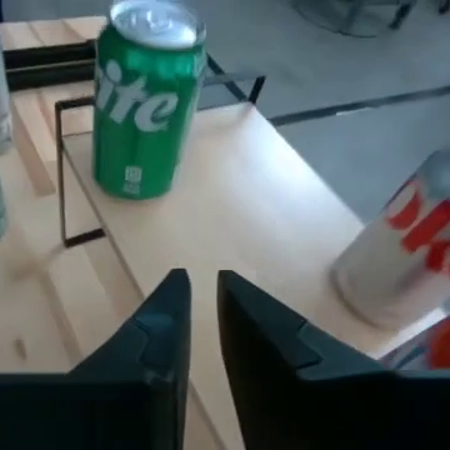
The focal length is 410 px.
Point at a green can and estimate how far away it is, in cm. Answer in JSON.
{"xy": [149, 44], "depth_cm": 21.3}
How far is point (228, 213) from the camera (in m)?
0.316
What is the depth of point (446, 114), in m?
2.472
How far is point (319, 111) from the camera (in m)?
2.242
